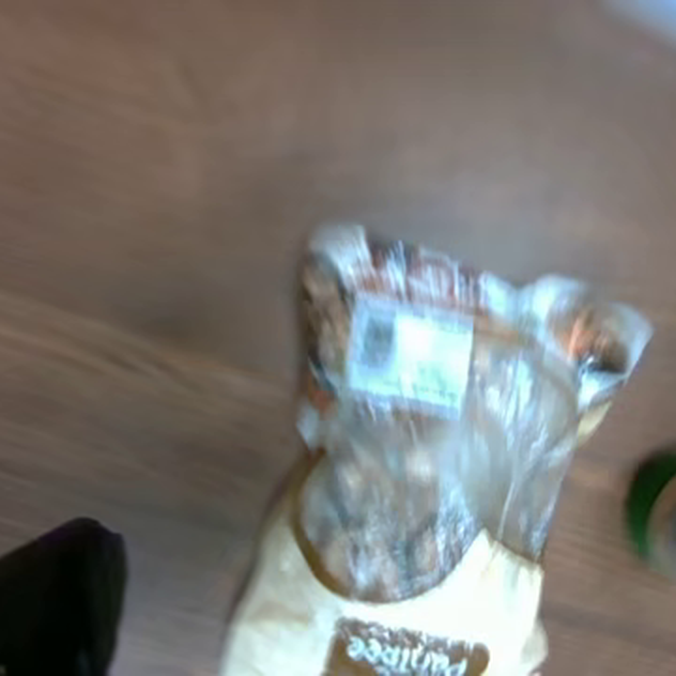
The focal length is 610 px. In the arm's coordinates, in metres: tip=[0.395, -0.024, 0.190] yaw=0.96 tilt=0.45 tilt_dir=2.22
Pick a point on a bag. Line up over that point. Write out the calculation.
Bag: at (466, 374)
Spot straight below the gripper: (338, 408)
Offset right in the picture ≈ 0.051 m
Offset up in the picture ≈ 0.016 m
Picture right, in the arm's axes = (cos(yaw), sin(yaw)) = (cos(0.96), sin(0.96)) = (0.574, 0.819)
Picture up, in the arm's axes = (-sin(yaw), cos(yaw)) = (-0.819, 0.574)
Move = offset right × picture right + offset up × picture up = 0.051 × (0.574, 0.819) + 0.016 × (-0.819, 0.574) = (0.016, 0.051) m
Target = tip + move = (0.395, -0.024) + (0.016, 0.051) = (0.411, 0.027) m
Distance to move = √(0.016² + 0.051²) = 0.053 m
Lined up before moving (within 0.02 m)? 0.053 ≥ 0.02, so no
